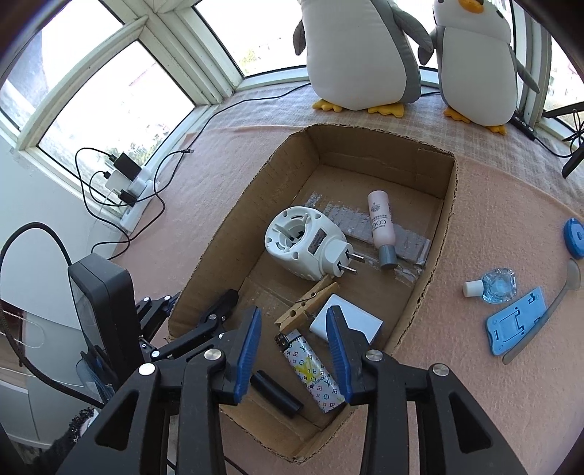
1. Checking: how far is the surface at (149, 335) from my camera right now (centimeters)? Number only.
17.5
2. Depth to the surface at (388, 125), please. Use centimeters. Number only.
25.7
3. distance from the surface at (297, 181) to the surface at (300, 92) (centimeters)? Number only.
27.6
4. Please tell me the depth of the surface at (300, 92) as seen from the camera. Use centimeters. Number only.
37.4
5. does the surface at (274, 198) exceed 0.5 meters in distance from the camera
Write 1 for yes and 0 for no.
0
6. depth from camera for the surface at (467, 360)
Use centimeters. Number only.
13.1
